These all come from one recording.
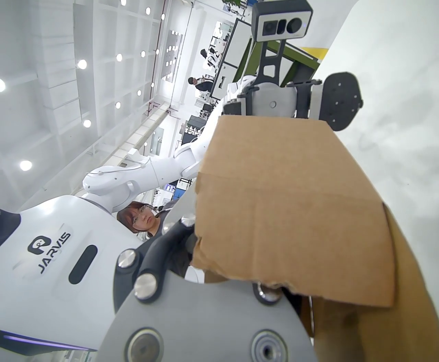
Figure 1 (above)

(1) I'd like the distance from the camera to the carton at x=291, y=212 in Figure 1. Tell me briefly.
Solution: That's 6 centimeters.
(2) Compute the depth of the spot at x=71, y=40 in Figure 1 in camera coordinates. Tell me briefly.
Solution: About 330 centimeters.
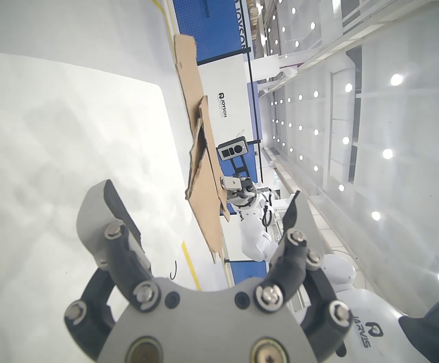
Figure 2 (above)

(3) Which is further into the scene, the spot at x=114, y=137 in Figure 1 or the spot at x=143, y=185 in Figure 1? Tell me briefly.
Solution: Farther: the spot at x=114, y=137 in Figure 1
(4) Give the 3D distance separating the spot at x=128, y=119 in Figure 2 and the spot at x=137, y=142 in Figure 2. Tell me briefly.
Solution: It comes to 6 centimeters.
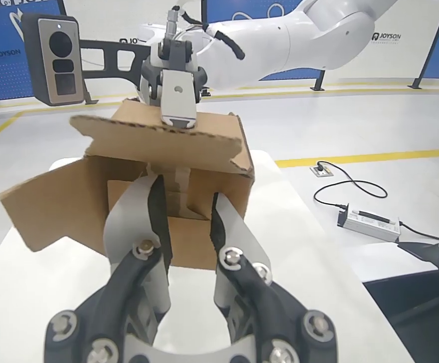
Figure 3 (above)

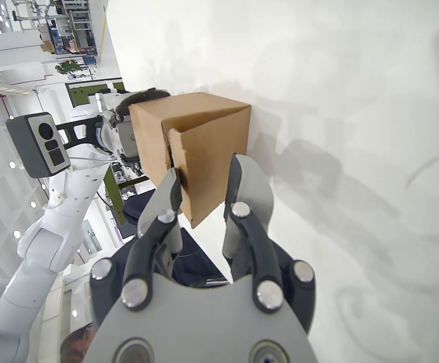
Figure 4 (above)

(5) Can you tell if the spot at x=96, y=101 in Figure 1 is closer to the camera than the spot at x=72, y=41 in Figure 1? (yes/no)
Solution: No
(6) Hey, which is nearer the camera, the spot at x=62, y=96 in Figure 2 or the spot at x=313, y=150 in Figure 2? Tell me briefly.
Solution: Should be the spot at x=62, y=96 in Figure 2.
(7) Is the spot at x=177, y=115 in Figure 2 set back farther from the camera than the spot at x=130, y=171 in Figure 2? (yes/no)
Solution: Yes
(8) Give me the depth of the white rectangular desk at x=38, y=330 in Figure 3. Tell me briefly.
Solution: About 27 centimeters.
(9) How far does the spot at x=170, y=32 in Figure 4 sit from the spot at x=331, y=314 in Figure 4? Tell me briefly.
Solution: About 34 centimeters apart.
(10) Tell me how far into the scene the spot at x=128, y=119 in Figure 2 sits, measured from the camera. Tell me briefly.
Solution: That's 42 centimeters.
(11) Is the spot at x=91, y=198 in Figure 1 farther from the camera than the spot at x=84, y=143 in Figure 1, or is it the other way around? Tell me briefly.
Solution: The spot at x=84, y=143 in Figure 1 is farther.
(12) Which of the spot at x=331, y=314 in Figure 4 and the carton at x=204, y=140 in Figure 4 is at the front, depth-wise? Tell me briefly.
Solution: the carton at x=204, y=140 in Figure 4
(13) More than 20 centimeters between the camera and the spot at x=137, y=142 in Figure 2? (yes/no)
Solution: Yes
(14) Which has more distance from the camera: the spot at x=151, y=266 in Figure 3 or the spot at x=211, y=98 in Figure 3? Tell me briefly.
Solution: The spot at x=211, y=98 in Figure 3, I'd say.
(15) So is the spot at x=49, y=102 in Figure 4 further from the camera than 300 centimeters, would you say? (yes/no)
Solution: Yes
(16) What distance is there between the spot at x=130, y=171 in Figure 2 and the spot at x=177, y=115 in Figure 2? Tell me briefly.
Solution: Around 226 centimeters.
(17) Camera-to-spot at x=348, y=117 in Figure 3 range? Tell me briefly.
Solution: Somewhere near 252 centimeters.
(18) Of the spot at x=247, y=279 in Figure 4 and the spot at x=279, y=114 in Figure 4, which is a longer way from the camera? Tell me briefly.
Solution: The spot at x=279, y=114 in Figure 4 is further away.
